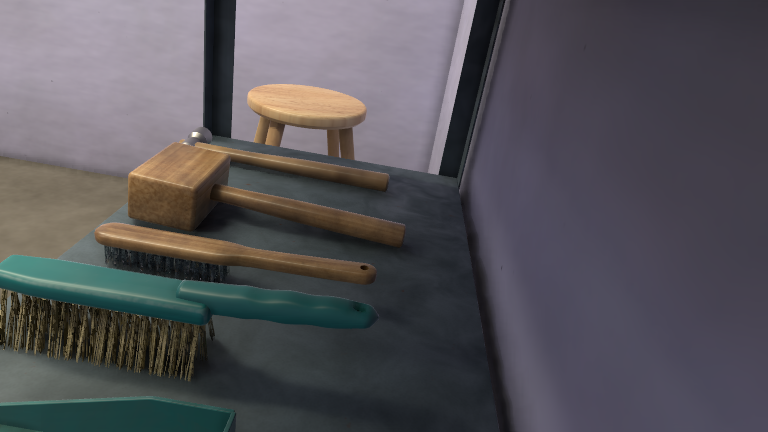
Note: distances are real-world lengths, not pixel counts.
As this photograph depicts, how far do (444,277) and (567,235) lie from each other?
0.232 m

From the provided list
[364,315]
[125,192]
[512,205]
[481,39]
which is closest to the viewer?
[364,315]

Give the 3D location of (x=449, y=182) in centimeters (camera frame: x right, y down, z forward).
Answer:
(10.6, -5.4, 84.9)

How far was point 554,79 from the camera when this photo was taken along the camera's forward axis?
46.1cm

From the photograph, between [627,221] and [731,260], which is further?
[627,221]

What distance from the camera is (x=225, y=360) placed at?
16.36 inches

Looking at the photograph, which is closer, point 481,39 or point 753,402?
point 753,402

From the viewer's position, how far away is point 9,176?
1.629 m

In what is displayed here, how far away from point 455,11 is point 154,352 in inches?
51.92

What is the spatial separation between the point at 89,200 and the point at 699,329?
5.589 ft

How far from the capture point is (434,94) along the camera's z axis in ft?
5.134

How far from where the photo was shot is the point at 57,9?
1530 mm

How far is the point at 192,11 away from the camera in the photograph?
1.508m

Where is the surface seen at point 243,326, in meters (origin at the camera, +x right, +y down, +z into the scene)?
(-0.122, 0.096, 0.455)

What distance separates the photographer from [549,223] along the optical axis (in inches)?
16.03

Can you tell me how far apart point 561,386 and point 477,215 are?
0.394m

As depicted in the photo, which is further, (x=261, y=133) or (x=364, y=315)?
(x=261, y=133)

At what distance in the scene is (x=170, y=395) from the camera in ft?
1.234

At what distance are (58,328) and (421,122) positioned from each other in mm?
1304

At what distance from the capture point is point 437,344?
47.6 centimetres

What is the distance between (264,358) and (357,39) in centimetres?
125.4

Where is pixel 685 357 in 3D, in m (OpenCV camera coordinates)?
(0.122, 0.057, 0.212)

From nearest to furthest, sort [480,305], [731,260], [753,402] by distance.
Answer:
[753,402], [731,260], [480,305]
